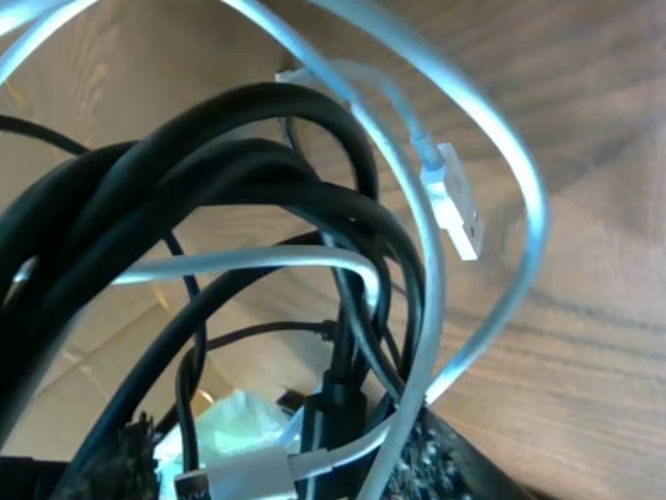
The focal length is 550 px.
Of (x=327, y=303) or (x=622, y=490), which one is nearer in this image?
(x=622, y=490)

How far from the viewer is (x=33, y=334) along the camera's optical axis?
7.5 cm

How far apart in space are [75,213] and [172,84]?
0.308m

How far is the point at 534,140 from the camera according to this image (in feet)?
0.605

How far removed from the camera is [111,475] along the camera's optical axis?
0.072 metres

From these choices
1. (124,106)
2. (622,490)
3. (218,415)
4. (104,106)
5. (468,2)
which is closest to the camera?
(468,2)

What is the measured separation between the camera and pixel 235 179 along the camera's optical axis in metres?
0.095

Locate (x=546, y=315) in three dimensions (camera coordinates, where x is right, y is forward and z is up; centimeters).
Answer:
(8.4, 23.3, -2.6)

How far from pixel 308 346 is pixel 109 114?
295mm

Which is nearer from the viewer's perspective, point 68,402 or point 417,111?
point 417,111

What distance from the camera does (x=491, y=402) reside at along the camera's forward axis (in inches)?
12.20

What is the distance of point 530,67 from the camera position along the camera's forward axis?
0.169m

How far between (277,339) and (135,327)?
1.524ft

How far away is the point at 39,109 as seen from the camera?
779 mm

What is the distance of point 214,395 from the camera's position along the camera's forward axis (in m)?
0.988

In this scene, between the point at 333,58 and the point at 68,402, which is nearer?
the point at 333,58

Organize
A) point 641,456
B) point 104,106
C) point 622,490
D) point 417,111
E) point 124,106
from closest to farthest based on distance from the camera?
point 417,111 < point 641,456 < point 622,490 < point 124,106 < point 104,106

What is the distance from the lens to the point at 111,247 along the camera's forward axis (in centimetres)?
8.1

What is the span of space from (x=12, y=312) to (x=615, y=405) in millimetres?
232

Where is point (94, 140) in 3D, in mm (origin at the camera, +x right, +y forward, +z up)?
(-289, 635, 133)

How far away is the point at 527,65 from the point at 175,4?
0.205 m

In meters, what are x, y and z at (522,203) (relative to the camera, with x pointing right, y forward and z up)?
(0.065, 0.205, 0.016)

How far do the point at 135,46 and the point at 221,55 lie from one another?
0.115 m
